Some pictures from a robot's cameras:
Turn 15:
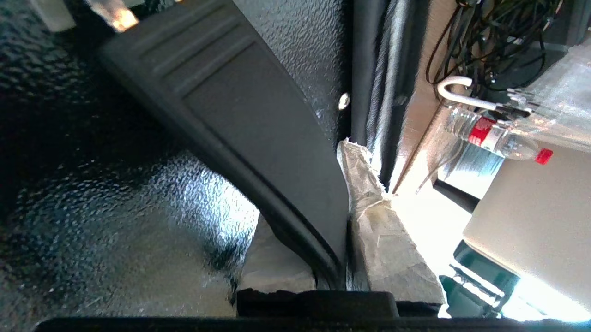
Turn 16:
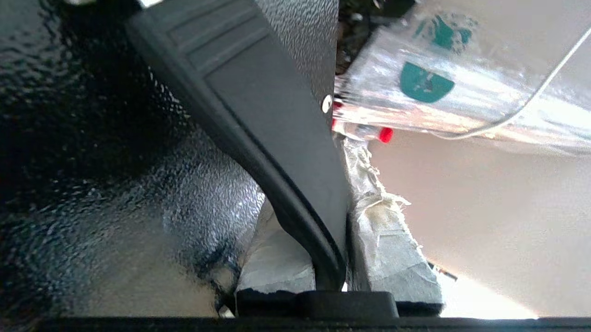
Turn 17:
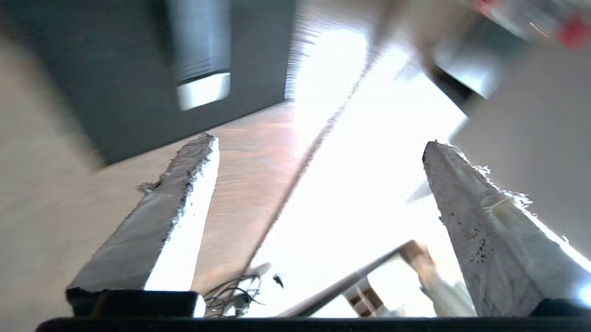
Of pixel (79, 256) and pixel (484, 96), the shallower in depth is pixel (79, 256).
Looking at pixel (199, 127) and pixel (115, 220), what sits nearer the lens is pixel (199, 127).
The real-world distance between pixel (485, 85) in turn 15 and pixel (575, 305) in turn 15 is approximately 18.9 in.
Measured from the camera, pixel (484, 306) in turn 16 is 22.5 in away.
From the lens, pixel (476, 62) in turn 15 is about 23.6 in away.
